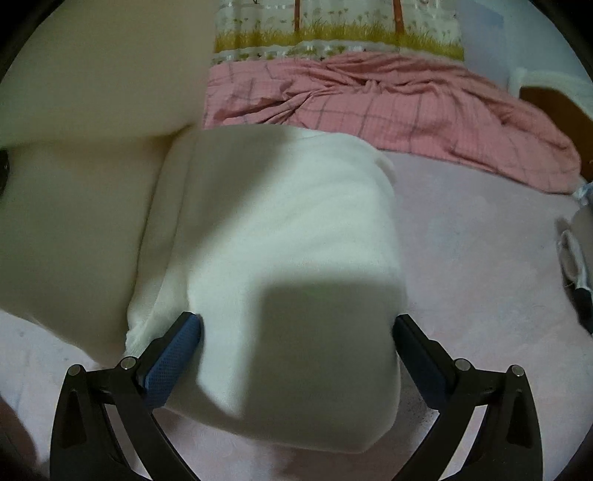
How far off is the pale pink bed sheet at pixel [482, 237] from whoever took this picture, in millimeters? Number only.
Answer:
218
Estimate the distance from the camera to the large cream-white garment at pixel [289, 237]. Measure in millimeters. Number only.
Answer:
117
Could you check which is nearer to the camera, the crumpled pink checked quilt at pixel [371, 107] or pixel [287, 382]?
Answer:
pixel [287, 382]
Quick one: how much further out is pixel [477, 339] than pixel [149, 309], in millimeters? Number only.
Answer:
32
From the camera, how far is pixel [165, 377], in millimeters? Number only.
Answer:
66
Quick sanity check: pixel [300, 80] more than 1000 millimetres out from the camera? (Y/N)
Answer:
N
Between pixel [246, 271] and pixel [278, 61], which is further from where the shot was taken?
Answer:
pixel [278, 61]
